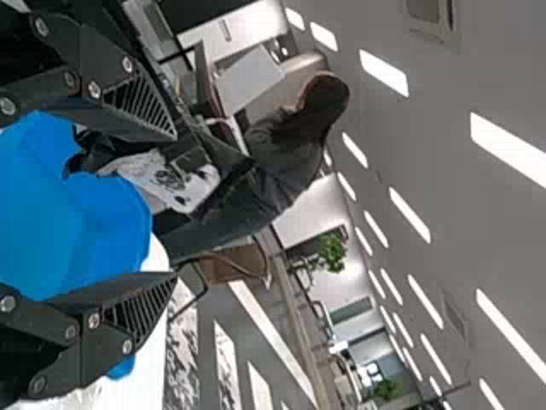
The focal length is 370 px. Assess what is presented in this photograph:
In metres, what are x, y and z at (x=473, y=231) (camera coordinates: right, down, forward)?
(2.194, 0.289, 3.896)

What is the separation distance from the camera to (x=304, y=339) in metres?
7.288

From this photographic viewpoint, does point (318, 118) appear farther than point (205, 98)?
Yes

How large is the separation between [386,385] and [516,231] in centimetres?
876.1

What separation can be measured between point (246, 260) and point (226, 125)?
3.869 feet

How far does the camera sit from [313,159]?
1.550 meters

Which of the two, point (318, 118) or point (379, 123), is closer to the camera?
point (318, 118)

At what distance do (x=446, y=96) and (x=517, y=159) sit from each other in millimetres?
1014

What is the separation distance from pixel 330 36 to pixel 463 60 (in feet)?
12.165

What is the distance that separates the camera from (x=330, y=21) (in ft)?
19.203

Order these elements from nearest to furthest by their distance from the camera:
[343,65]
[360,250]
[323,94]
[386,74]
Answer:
[323,94], [386,74], [343,65], [360,250]

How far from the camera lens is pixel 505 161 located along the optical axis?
8.922 ft

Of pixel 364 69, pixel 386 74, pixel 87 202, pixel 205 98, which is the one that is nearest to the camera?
pixel 87 202

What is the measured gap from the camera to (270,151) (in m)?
1.535

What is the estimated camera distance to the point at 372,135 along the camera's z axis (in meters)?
6.126

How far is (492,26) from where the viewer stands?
2.329 m

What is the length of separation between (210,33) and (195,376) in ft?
25.073

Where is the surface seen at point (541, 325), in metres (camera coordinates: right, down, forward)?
(2.520, 1.131, 3.280)

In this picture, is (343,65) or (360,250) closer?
(343,65)

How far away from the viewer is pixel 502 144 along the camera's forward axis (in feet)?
8.769

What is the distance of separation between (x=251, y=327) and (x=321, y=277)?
5487 millimetres

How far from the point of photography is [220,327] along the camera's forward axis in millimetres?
3346

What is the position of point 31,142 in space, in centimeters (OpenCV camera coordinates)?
(-31.4, -8.2, 50.4)
